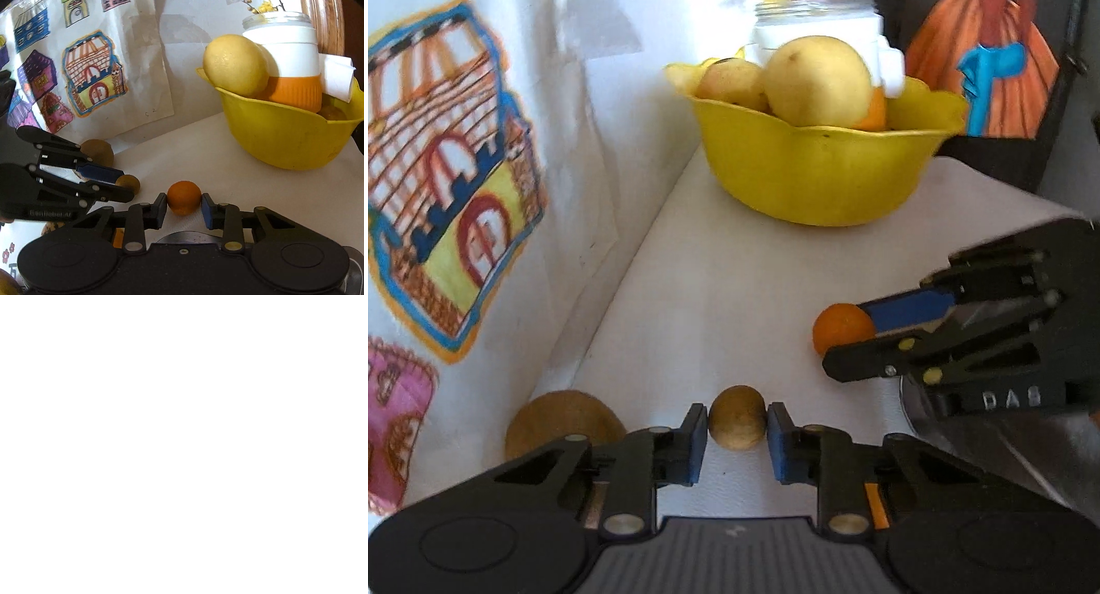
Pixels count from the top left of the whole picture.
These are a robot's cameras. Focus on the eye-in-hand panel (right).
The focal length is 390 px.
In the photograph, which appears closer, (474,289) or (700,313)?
(474,289)

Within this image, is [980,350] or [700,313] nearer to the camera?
[980,350]

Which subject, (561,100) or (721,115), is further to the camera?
(721,115)

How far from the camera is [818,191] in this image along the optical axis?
22.5 cm

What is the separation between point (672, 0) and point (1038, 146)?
1.091 meters

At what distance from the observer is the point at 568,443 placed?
8.5 cm

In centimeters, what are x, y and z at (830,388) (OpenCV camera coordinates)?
(4.9, 4.6, 18.7)

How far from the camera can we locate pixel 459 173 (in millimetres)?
96

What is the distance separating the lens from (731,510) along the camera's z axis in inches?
5.74

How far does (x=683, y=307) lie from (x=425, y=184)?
0.158m

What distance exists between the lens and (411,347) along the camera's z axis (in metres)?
0.083

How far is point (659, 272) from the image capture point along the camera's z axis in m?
0.242

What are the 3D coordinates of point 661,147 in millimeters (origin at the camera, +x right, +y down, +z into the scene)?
(-54, -112, 268)

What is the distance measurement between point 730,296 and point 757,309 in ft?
0.062

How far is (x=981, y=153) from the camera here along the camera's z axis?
2.388 feet

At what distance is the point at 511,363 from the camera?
13.3cm

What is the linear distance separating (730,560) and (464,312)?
0.113 meters

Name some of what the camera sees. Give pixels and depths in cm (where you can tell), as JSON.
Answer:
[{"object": "small brown fruit", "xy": [737, 424], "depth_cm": 14.5}, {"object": "larger brown fruit", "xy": [563, 424]}, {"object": "white worktop", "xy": [733, 282], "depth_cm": 23.5}, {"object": "drawings", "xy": [438, 169], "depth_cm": 8.6}]
